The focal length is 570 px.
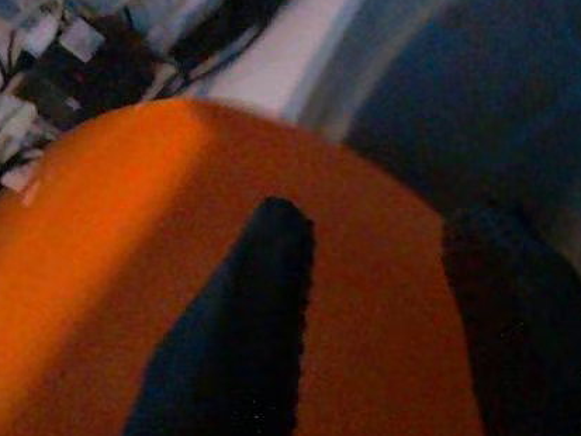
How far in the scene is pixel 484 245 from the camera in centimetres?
8.2

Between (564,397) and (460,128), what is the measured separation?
233mm

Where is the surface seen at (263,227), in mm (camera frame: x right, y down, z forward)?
(-4, 1, 88)

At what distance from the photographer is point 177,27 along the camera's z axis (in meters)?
0.608

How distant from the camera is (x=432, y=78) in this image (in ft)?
0.879

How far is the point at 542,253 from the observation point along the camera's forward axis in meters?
0.077

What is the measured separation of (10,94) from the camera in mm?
664

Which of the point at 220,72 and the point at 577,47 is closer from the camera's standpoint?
the point at 577,47

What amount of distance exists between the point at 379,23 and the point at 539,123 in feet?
0.329

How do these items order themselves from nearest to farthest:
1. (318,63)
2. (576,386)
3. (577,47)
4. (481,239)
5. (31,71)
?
(576,386)
(481,239)
(577,47)
(318,63)
(31,71)

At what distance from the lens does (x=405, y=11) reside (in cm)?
27.6

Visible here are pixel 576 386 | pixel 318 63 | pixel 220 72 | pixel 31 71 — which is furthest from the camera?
pixel 31 71

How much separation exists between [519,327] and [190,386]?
0.040 metres

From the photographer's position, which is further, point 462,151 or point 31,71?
point 31,71

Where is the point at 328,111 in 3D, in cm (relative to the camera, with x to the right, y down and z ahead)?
(1.9, -5.4, 27.8)

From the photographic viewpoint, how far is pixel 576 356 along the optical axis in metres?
0.062

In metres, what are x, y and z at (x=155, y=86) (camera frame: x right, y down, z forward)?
(-0.154, -0.152, 0.650)

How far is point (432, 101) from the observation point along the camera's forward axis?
0.887ft

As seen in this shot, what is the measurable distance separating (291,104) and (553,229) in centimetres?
16.7

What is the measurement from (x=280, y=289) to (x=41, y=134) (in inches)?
26.76

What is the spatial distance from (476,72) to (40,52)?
1.735ft

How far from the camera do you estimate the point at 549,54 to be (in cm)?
25.8

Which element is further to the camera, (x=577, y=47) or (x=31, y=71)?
(x=31, y=71)
